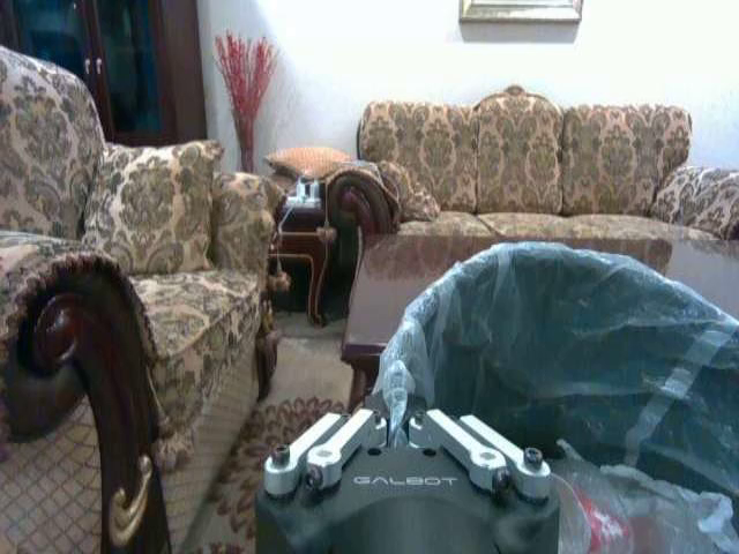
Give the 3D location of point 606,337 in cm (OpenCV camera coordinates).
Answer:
(14.9, 2.8, 23.9)

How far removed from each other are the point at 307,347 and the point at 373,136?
1.114 metres

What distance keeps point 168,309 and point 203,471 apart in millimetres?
356

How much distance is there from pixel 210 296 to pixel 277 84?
76.90 inches

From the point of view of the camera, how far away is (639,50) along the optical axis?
252.6cm

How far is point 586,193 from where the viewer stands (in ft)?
7.708

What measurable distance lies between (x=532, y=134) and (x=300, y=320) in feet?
5.501

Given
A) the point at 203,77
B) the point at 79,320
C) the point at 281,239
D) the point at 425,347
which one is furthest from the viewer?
the point at 203,77

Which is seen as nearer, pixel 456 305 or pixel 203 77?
pixel 456 305

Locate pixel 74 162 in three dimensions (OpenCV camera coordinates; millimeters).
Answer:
(-1033, -300, 1285)

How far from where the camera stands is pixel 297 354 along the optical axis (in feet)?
6.128

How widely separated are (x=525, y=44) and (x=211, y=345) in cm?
253.7

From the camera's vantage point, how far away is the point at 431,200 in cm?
212.7

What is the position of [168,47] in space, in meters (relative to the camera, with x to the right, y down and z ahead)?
(-1.272, -1.064, 2.301)

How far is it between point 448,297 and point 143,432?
0.776m

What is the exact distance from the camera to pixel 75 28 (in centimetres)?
227.6

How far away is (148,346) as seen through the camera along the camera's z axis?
2.567 ft

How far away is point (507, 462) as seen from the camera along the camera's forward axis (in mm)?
132

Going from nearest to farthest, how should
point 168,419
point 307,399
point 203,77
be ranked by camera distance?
point 168,419 < point 307,399 < point 203,77

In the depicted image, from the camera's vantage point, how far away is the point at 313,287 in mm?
2059

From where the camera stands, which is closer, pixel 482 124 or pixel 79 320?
pixel 79 320

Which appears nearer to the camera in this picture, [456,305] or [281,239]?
[456,305]

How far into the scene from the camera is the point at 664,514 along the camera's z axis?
8.21 inches
